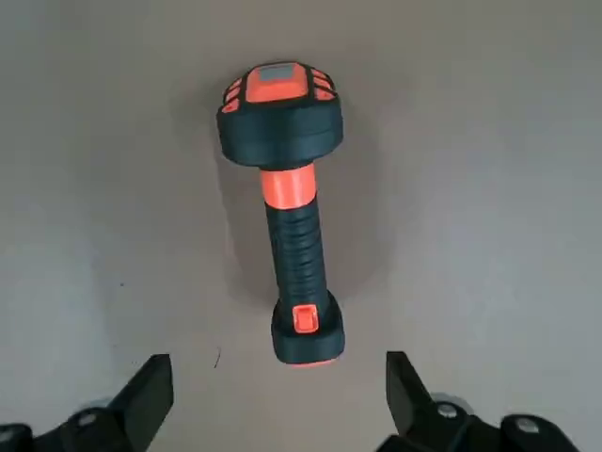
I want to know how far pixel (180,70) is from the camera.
253 millimeters.
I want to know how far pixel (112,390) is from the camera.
310 millimeters.
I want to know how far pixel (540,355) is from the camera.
304 millimeters.
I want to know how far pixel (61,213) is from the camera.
275 millimeters.
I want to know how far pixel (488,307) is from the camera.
294 millimeters.
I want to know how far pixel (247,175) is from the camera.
269 millimeters.
